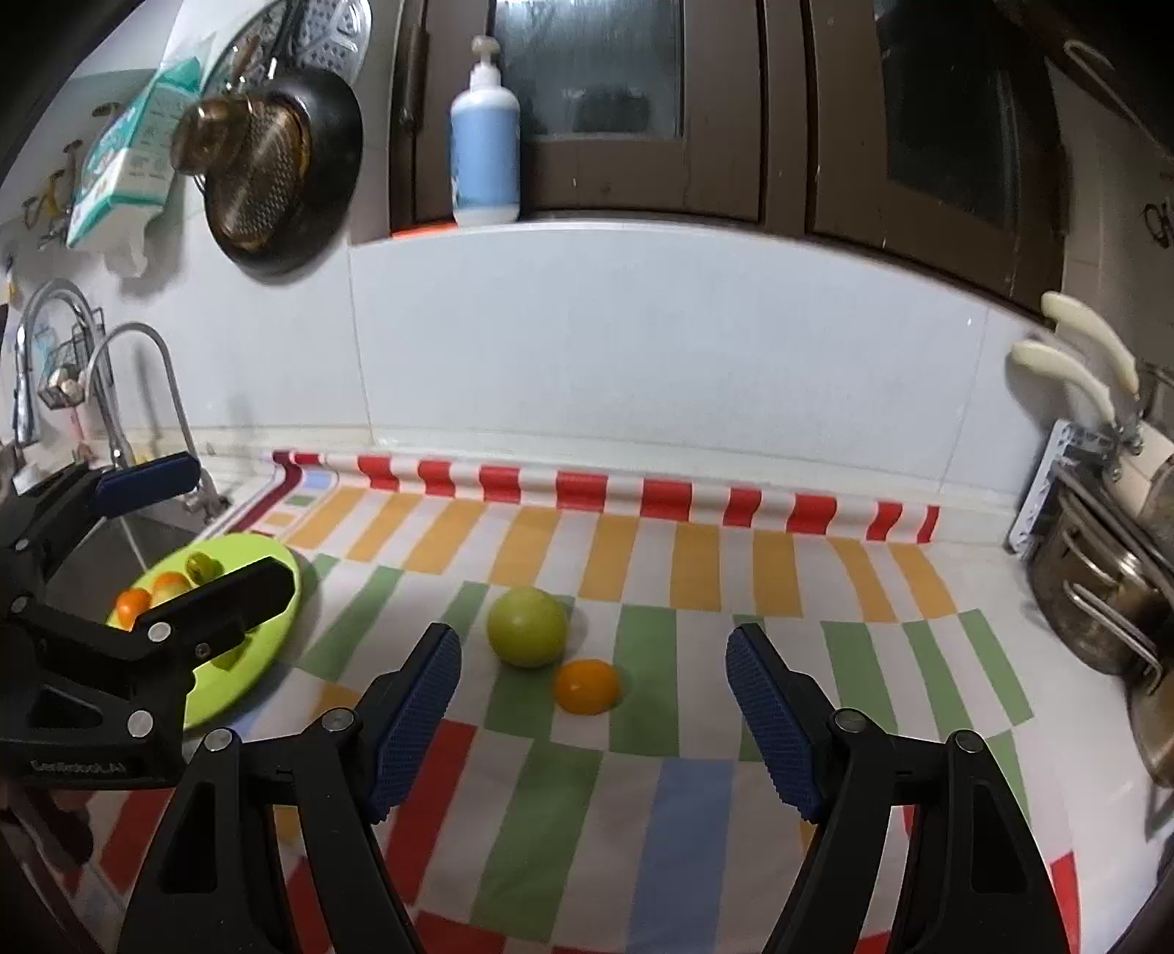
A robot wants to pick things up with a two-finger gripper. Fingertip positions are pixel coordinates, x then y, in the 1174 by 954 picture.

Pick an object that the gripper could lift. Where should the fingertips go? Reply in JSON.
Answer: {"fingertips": [[467, 647], [587, 629]]}

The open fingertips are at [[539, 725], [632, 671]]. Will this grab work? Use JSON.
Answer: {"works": true}

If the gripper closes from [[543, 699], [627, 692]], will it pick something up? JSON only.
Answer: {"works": true}

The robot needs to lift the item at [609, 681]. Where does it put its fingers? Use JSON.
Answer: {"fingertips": [[543, 696], [628, 692]]}

